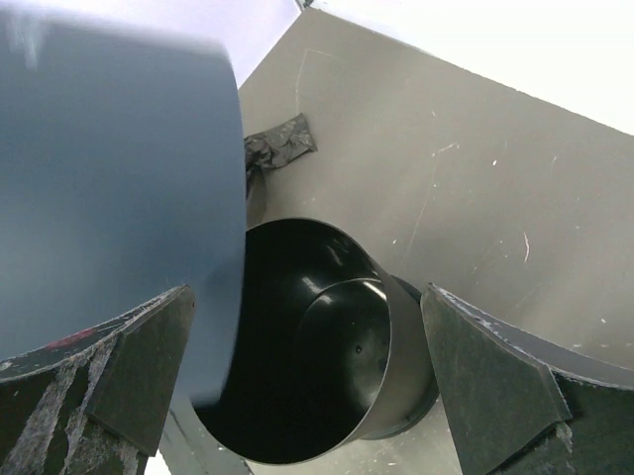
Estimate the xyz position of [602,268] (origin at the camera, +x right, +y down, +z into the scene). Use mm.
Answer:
(352, 34, 472)

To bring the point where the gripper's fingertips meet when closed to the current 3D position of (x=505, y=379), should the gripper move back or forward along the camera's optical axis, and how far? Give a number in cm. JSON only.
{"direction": "back", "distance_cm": 6.3}

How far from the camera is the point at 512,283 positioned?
50.9 cm

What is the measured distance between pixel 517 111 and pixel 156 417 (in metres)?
0.633

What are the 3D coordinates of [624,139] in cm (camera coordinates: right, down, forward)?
(40.7, -13.5, 50.7)

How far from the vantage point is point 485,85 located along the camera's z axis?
614 mm

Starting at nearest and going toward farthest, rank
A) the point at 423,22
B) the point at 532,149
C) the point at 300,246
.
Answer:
the point at 300,246 < the point at 532,149 < the point at 423,22

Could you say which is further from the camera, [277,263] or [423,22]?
[423,22]

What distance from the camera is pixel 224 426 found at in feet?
1.186

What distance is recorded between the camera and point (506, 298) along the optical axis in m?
0.507

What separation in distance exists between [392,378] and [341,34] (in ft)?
2.323

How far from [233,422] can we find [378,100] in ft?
1.853

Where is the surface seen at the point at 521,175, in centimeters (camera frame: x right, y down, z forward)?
(29.1, -9.3, 54.7)

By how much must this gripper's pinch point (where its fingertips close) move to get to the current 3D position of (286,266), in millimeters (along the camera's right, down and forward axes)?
(-34, 12, 340)

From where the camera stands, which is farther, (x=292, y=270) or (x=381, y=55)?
(x=381, y=55)

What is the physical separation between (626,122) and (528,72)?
0.498 ft

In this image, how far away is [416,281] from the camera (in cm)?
56.3

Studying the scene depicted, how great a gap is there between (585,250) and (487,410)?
492mm

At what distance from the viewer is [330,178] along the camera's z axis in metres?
0.682

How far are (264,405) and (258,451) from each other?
0.387 feet

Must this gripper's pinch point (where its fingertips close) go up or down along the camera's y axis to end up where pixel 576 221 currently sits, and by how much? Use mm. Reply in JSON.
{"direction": "up", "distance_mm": 46}

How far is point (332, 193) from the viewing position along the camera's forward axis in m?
0.670

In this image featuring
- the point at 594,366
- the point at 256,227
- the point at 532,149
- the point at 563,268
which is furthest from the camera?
the point at 532,149

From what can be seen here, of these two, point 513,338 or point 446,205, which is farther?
point 446,205

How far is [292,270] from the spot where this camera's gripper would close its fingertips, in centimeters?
35.5

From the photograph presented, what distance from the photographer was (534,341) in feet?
0.303

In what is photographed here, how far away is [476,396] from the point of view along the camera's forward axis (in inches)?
4.01
